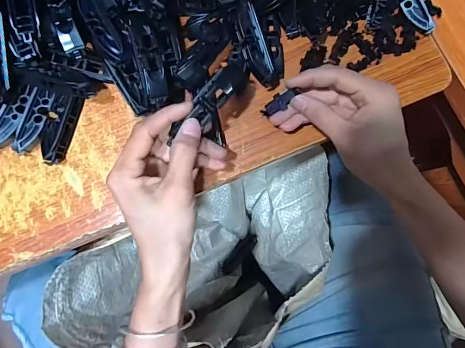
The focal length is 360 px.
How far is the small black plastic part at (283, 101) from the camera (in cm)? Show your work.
Endpoints: (265, 117), (295, 88)
Actual size ≈ 3.4 cm
Apparent size = √((295 - 265)² + (117 - 88)²) = 42 px
Distance = focal length × actual size / apparent size = 360 × 3.4 / 42 = 29.1 cm
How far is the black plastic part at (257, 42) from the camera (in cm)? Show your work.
Endpoints: (244, 0), (268, 89)
Actual size ≈ 8.5 cm
Apparent size = √((268 - 244)² + (89 - 0)²) = 92 px
Distance = focal length × actual size / apparent size = 360 × 8.5 / 92 = 33.3 cm
